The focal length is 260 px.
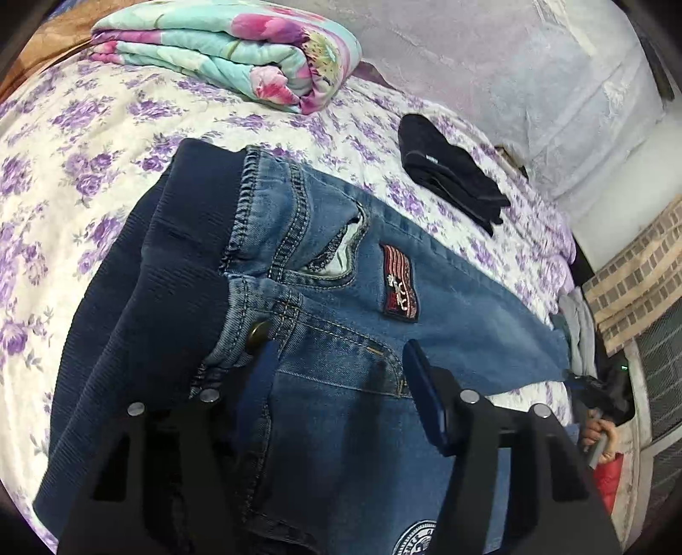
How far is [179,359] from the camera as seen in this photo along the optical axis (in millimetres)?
75

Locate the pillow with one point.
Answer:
[533,86]

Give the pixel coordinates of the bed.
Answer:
[85,141]

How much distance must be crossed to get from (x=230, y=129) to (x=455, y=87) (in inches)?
24.99

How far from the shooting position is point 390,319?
17.1 centimetres

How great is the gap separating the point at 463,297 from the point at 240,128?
0.863 ft

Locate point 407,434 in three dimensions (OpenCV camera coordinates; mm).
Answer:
(40, 89, 129)

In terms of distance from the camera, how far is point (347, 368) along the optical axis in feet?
0.436

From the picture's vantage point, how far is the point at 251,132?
0.206 meters

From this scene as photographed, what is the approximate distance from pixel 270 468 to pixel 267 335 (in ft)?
0.189

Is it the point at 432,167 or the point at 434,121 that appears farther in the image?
the point at 434,121

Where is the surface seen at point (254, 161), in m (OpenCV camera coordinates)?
(-0.047, -0.067, 0.132)

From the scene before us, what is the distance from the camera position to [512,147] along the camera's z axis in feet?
1.907

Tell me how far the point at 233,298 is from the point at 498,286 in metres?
0.319

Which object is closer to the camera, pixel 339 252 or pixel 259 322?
pixel 259 322

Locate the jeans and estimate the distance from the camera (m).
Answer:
[324,299], 0.147 m

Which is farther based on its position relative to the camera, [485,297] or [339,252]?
[485,297]

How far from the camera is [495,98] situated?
486 millimetres

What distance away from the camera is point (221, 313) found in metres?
0.087

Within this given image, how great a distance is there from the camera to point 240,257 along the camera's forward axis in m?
0.118
